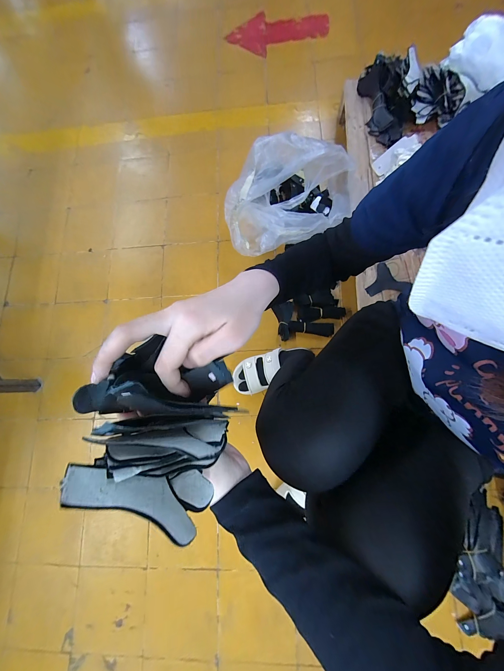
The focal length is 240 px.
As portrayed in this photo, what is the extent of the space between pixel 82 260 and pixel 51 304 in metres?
0.19

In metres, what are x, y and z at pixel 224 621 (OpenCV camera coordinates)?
(-0.069, 0.729, 0.614)

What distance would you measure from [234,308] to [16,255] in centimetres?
110.3

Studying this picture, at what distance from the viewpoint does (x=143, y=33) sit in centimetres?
109.5

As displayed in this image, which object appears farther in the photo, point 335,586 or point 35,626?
point 35,626

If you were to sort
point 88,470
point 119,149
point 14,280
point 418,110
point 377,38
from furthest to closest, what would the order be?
point 377,38
point 119,149
point 14,280
point 418,110
point 88,470

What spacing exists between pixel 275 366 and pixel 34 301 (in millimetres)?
874

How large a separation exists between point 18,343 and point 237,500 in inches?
38.76

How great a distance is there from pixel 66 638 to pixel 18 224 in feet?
4.28

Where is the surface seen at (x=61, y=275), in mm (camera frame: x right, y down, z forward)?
(-685, -214, 868)

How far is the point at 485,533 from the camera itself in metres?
0.59

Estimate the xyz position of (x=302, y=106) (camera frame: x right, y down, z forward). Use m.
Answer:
(0.191, -0.867, 0.915)

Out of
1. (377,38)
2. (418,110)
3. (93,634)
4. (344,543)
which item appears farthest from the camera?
(377,38)

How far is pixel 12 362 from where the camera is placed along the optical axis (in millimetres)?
803

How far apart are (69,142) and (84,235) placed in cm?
44.5

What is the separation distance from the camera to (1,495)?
2.348ft

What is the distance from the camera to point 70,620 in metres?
0.65

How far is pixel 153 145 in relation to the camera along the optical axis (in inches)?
37.40

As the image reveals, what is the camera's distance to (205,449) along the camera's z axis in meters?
0.18

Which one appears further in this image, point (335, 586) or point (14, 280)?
point (14, 280)

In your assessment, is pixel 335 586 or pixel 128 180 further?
pixel 128 180

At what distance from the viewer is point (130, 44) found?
1.06 meters

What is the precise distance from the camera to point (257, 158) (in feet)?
2.16
